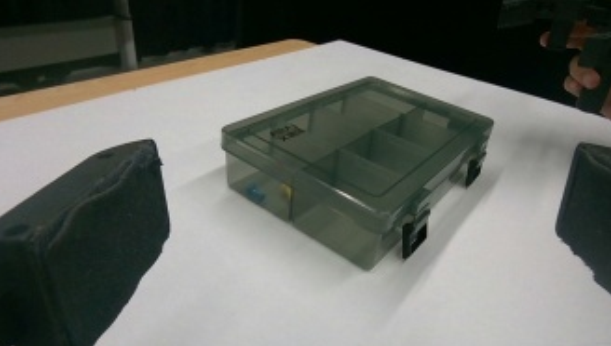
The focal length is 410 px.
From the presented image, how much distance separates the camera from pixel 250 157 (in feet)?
0.868

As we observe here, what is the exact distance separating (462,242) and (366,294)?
0.090 metres

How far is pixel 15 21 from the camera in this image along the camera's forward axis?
160.1cm

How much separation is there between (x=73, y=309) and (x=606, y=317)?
0.892 feet

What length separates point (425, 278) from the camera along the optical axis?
0.785ft

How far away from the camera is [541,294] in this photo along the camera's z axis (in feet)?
0.766

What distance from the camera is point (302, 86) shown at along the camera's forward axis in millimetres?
513

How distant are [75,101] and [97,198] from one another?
0.433 metres

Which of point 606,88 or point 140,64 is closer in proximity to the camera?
point 606,88

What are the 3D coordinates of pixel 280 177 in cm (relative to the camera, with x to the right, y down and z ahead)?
(-1.5, 0.3, 25.3)

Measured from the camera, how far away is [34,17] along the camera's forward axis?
162.9 cm

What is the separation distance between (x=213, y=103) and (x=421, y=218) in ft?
0.888

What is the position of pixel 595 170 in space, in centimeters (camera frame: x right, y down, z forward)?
(5.6, -0.1, 7.3)

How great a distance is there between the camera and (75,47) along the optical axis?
5.780 feet

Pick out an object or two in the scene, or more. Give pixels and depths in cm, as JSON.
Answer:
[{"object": "box", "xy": [358, 162], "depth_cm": 27.1}]

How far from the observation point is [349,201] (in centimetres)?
22.6

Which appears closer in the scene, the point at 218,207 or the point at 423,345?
the point at 423,345

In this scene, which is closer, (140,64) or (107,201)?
(107,201)
